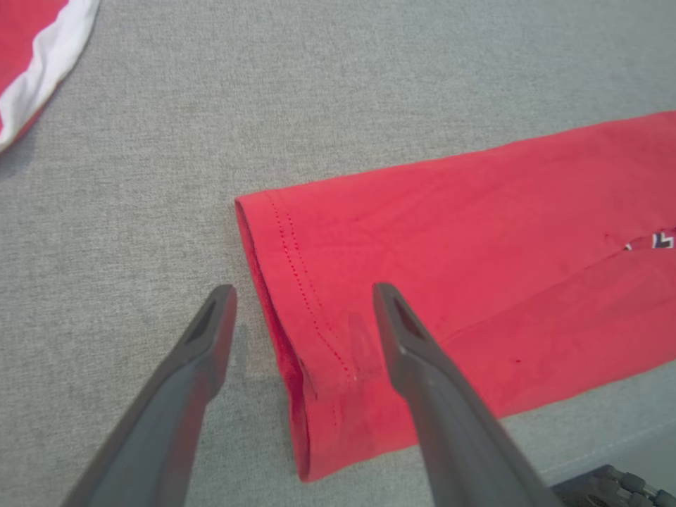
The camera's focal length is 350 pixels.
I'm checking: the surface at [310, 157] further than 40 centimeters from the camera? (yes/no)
no
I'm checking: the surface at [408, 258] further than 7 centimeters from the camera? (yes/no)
yes
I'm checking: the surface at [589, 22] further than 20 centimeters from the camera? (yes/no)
yes
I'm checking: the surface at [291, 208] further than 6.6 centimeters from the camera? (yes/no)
yes
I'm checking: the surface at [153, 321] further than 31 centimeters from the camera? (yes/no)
no
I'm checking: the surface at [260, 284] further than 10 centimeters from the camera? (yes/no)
yes
